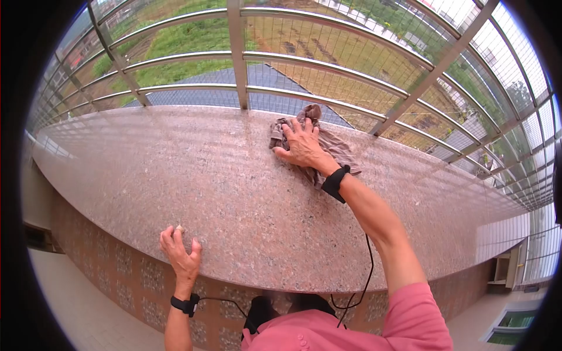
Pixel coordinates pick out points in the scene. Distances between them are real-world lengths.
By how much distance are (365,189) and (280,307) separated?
1.139 m

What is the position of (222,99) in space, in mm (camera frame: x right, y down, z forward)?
(-222, -260, 484)

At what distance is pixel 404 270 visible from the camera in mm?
203

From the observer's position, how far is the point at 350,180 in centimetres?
33.9

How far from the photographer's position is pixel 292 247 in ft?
1.316

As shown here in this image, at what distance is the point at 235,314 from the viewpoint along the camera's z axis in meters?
0.973

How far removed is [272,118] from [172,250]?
0.434 m

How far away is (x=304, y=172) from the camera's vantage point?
45.5cm

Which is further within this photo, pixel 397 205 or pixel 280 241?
pixel 397 205

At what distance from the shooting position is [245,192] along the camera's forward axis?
0.423 metres

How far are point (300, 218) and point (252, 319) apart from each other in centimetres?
91.4

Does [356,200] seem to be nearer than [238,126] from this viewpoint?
Yes

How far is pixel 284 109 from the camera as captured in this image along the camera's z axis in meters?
0.521

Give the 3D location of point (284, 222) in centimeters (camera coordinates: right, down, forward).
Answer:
(-2.3, 9.3, 41.5)

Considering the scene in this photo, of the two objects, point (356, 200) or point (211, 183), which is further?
point (211, 183)

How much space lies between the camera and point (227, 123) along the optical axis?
18.55 inches

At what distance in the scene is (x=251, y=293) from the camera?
3.469ft

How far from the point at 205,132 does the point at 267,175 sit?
0.734 feet

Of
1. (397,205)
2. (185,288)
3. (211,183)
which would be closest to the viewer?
(185,288)

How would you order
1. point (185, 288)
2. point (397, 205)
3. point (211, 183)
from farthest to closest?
1. point (397, 205)
2. point (211, 183)
3. point (185, 288)

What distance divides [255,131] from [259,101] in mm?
106

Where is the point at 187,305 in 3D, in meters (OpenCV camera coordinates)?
(-0.247, 0.282, 0.290)

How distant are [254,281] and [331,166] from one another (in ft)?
1.030
